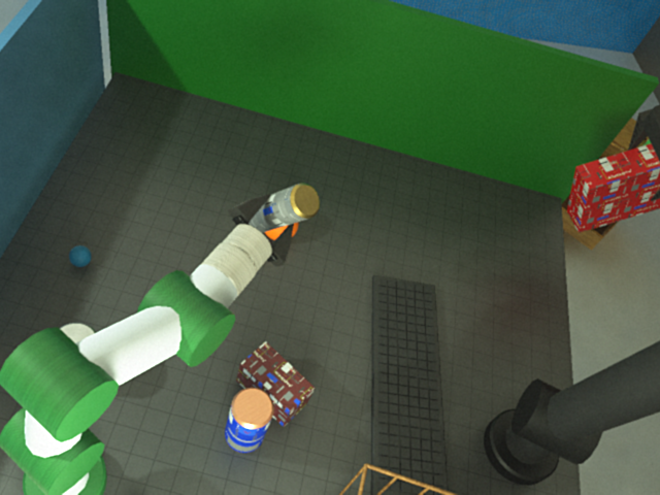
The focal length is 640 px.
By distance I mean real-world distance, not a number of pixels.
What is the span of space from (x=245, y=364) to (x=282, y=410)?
97mm

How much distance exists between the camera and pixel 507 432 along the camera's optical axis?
1130 millimetres

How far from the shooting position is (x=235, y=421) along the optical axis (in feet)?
3.139

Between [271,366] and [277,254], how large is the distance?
8.94 inches

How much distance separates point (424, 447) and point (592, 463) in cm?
135.5

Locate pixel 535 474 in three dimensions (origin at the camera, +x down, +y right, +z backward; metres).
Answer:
(0.387, 0.349, -1.103)

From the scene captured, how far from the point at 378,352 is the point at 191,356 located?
1.550ft

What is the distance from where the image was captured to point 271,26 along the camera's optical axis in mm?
1333

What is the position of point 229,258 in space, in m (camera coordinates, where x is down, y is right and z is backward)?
(0.015, -0.140, -0.878)

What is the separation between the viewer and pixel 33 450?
2.517 feet

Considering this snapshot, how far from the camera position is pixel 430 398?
1.163 meters

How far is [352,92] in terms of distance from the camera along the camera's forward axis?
1.433m

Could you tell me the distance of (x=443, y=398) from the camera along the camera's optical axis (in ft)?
3.898

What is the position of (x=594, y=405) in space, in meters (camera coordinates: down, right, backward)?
(0.214, 0.357, -0.883)

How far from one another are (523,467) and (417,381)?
226 millimetres

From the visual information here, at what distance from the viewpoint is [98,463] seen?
3.118 ft

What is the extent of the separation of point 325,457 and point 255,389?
7.58 inches

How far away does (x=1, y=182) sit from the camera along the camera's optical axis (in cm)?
115.5
